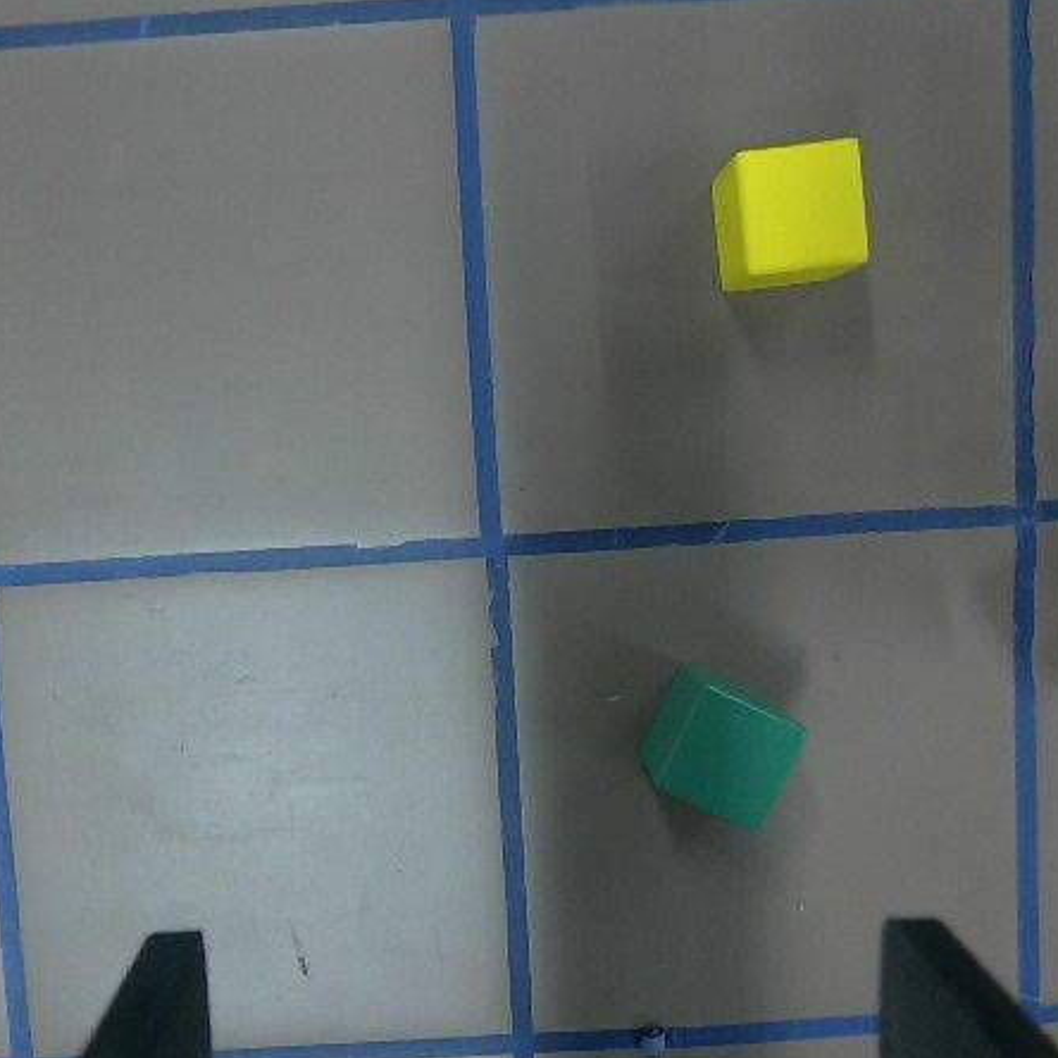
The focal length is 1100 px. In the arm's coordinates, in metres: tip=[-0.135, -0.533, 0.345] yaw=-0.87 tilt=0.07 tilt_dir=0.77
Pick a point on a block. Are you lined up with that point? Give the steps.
Block: pixel (789, 203)
Spot straight below the gripper: (487, 644)
Offset right in the picture ≈ 0.123 m
Offset up in the picture ≈ 0.181 m
Picture right, in the arm's axes = (cos(yaw), sin(yaw)) = (cos(-0.87), sin(-0.87)) = (0.645, -0.764)
Picture up, in the arm's axes = (-sin(yaw), cos(yaw)) = (0.764, 0.645)
Move = offset right * picture right + offset up * picture up = 0.123 * (0.645, -0.764) + 0.181 * (0.764, 0.645) = (0.218, 0.023) m
New position = tip + move = (-0.135, -0.533) + (0.218, 0.023) = (0.083, -0.510) m
Length of the move = sqrt(0.218^2 + 0.023^2) = 0.219 m
Lined up (within 0.02 m)? 0.219 >= 0.02, so no
